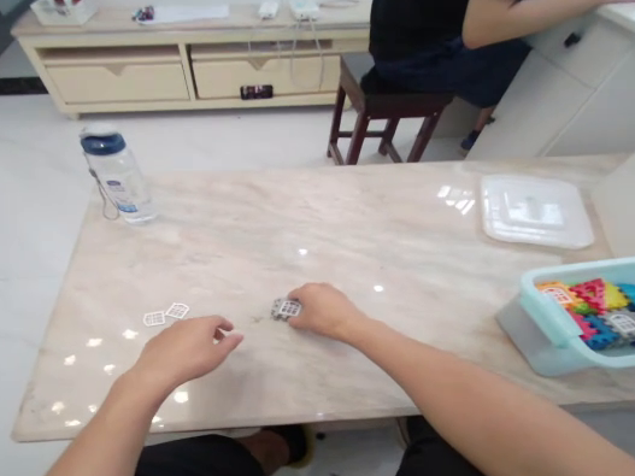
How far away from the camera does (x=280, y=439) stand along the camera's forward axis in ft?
1.91

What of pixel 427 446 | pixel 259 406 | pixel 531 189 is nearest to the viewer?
pixel 427 446

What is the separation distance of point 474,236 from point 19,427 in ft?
2.74

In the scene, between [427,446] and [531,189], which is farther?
[531,189]

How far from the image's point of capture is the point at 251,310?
0.58 m

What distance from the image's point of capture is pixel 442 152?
5.798 feet

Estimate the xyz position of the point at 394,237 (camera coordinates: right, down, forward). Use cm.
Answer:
(14.1, 0.5, 75.7)

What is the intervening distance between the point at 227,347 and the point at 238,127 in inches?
71.88

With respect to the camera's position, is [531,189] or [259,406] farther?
[531,189]

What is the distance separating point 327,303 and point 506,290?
356mm

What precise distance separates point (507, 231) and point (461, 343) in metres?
0.32

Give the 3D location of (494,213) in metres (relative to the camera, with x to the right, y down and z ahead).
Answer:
(0.339, -0.055, 0.822)

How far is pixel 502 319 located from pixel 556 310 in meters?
0.12

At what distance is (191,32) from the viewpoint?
5.366 ft

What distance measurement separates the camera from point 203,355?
1.149 ft

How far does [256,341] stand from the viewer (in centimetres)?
53.6

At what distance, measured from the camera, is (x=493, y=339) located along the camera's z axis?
588mm

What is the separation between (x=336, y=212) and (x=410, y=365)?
0.51m

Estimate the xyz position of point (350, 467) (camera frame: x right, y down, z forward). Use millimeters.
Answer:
(80, 686, 766)

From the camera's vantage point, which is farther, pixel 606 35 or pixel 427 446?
pixel 606 35

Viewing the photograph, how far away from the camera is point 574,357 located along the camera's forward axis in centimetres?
46.9

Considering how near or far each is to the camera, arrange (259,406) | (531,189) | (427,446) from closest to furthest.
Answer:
(427,446), (259,406), (531,189)

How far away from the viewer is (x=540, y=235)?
2.544ft
